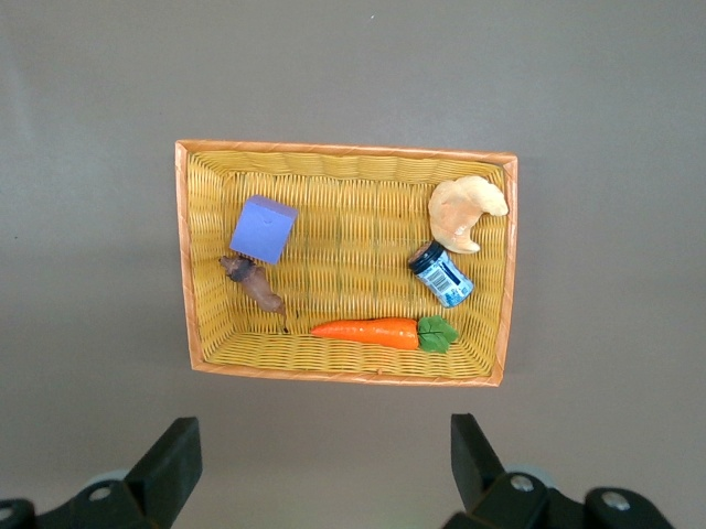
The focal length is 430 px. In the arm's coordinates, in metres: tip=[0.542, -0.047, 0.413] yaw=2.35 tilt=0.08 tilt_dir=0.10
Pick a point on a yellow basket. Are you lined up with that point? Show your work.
Yellow basket: at (359, 197)
Going straight down, the gripper lands at: (359, 256)
Error right in the picture ~ 0.000 m
Error up in the picture ~ 0.077 m
Picture right, in the arm's axes = (cos(yaw), sin(yaw)) = (cos(2.35), sin(2.35)) = (-0.703, 0.711)
Picture up, in the arm's axes = (-sin(yaw), cos(yaw)) = (-0.711, -0.703)
Move = error right * picture right + error up * picture up = 0.000 * (-0.703, 0.711) + 0.077 * (-0.711, -0.703) = (-0.055, -0.054) m
New position = tip + move = (0.542, -0.047) + (-0.055, -0.054) = (0.487, -0.101) m
Distance to move = sqrt((-0.055)**2 + (-0.054)**2) = 0.077 m
Lined up (within 0.02 m)? 0.077 >= 0.02, so no
